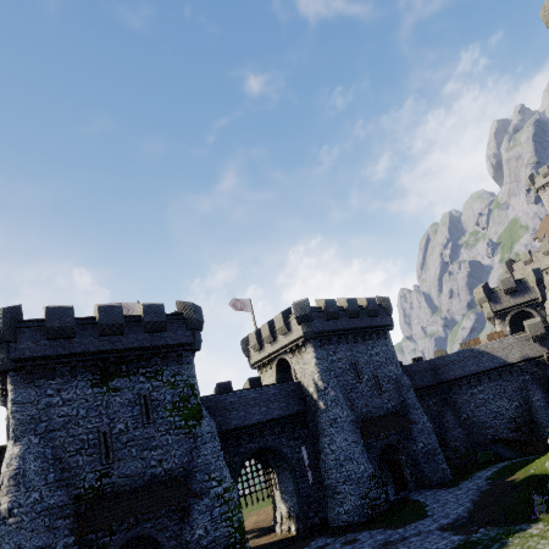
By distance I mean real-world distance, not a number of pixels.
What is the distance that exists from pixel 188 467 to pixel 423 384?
25.2 metres

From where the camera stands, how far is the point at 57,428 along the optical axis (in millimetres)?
21111

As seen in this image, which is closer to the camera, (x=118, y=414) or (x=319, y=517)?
(x=118, y=414)

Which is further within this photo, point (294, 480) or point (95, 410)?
point (294, 480)

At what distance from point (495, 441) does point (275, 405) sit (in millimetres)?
22335

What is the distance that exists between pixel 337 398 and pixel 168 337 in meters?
13.8

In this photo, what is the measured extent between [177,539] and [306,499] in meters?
11.5

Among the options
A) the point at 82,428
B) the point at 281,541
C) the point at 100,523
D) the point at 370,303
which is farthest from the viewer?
the point at 370,303

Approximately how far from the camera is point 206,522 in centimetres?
2153

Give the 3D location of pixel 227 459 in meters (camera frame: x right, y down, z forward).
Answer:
(-3.31, 13.45, 27.58)

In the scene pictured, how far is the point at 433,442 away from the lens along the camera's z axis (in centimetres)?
3221

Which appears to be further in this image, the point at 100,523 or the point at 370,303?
the point at 370,303

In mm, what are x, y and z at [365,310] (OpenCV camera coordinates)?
(8666, 3489, 35893)

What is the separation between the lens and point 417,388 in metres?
37.5

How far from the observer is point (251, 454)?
28368 millimetres

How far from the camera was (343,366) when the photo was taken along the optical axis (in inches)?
1273

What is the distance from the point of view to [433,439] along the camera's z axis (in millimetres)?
32405

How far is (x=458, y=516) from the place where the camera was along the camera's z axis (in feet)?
68.8

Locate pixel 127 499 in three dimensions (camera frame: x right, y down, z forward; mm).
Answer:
(-7752, 12063, 20610)

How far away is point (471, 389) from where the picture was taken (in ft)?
122

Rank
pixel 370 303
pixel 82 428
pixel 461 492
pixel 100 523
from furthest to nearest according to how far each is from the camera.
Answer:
pixel 370 303
pixel 461 492
pixel 82 428
pixel 100 523

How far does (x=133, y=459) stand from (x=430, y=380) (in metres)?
29.1

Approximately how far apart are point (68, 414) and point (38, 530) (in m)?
5.48
